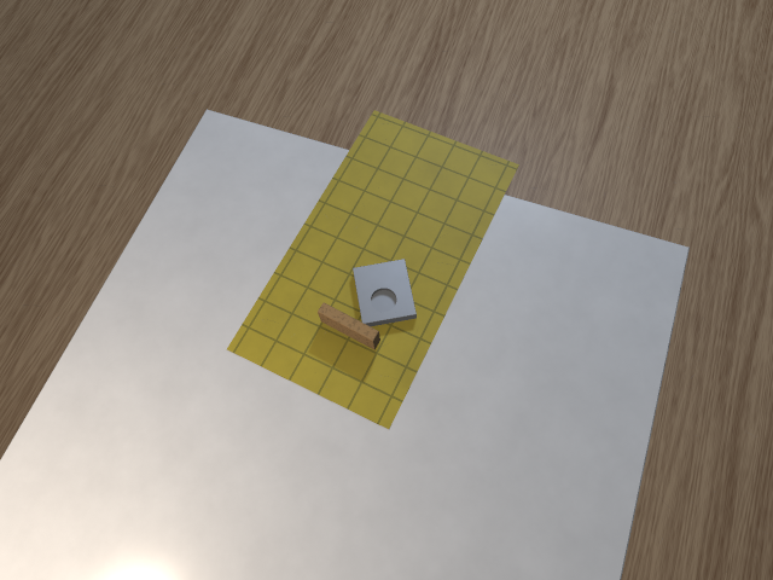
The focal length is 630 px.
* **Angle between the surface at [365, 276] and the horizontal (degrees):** 0 deg
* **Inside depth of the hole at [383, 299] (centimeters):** 0.7 centimetres
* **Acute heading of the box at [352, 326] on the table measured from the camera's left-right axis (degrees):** 30 deg
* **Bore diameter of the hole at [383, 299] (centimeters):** 3.6 centimetres
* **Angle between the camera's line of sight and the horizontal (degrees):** 67 deg
